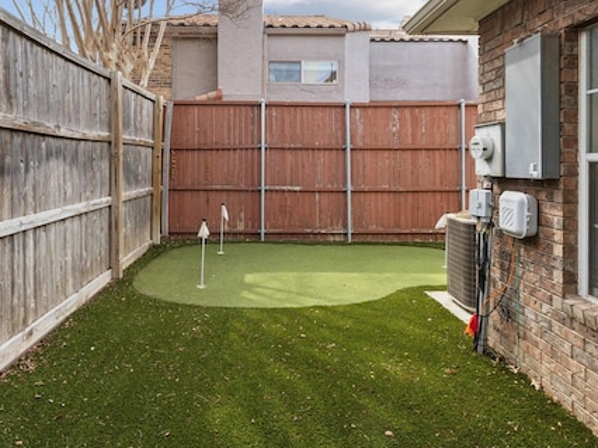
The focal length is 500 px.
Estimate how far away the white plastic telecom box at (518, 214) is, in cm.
322.9
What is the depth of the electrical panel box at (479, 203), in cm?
379.1
